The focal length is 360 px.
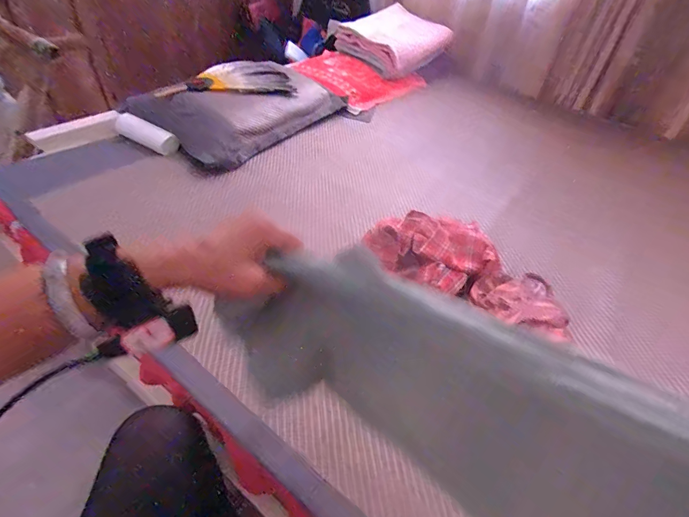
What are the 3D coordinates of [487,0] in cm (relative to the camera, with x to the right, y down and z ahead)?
(65.2, -118.1, 166.4)

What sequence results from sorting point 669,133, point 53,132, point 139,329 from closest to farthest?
point 139,329 → point 53,132 → point 669,133

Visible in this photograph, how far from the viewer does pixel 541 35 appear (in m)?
1.579

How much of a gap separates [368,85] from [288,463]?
1411 mm

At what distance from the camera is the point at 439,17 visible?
1.818 m

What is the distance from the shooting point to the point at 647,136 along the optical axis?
147.4 cm

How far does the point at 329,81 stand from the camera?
137.7 cm

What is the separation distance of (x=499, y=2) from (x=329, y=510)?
6.609ft

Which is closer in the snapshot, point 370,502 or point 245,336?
point 245,336

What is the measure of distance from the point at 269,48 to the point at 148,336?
269.7cm

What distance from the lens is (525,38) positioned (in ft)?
5.326

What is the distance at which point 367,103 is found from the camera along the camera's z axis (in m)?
1.448

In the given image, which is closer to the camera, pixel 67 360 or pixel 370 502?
pixel 67 360

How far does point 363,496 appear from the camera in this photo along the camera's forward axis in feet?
1.507

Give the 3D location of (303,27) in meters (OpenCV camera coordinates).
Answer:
(-0.249, -1.386, 2.185)

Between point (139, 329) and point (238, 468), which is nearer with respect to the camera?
point (139, 329)

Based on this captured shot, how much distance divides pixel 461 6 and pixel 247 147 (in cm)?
140.5

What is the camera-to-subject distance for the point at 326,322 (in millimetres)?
420

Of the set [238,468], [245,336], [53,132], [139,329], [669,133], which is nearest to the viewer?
[139,329]

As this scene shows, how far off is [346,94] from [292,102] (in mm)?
265

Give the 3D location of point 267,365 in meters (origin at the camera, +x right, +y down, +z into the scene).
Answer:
(-0.088, 0.122, 0.416)

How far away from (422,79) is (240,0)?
144.1 centimetres

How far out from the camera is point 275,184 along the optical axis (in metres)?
1.152
